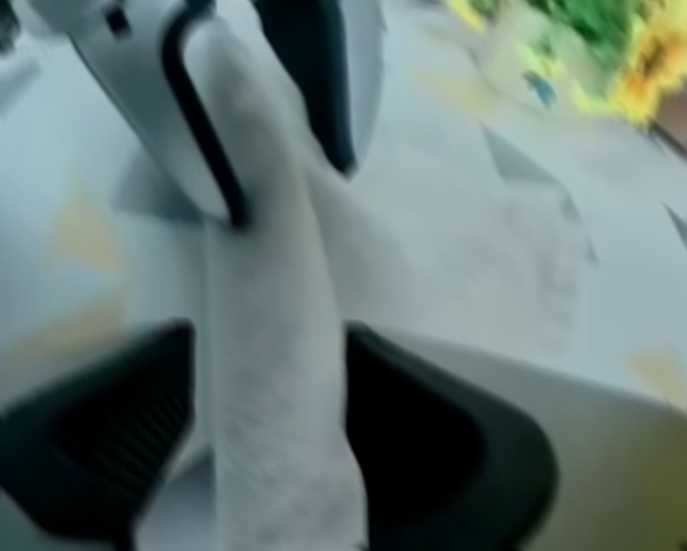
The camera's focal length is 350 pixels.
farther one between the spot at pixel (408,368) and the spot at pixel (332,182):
The spot at pixel (332,182)
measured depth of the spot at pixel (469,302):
191 mm
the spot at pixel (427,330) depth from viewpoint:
179 mm
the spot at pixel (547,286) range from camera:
207 mm
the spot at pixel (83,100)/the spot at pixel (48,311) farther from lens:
The spot at pixel (83,100)
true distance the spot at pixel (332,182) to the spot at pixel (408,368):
144 mm
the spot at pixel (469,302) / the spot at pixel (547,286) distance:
56 mm
